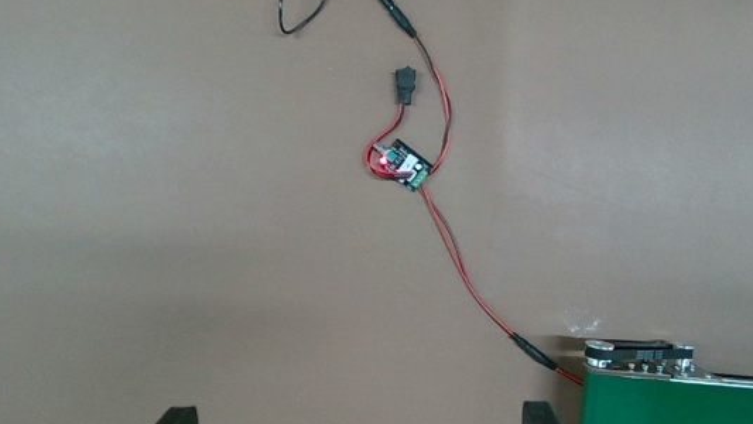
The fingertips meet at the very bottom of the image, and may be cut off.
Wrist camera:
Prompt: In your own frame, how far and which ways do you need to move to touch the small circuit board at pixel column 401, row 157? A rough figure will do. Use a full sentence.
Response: Relative to the jaws and in their own frame, the small circuit board at pixel column 401, row 157 is 1 cm right, 8 cm up and 42 cm forward.

